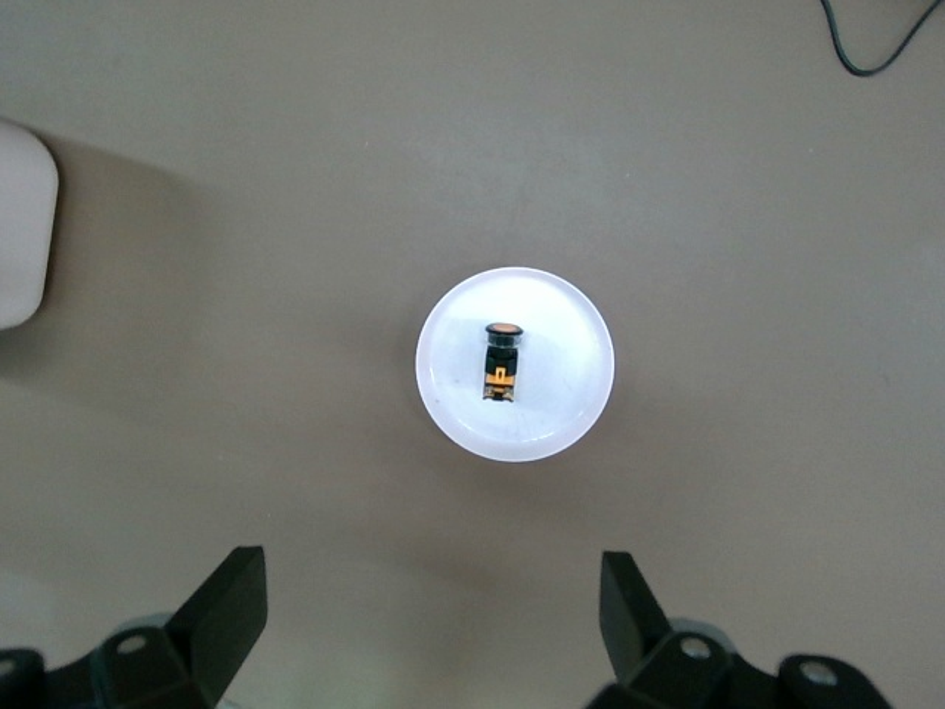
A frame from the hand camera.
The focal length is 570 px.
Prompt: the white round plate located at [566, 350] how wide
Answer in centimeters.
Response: Approximately 18.6 centimeters

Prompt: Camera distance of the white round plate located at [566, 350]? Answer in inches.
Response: Approximately 21.4 inches

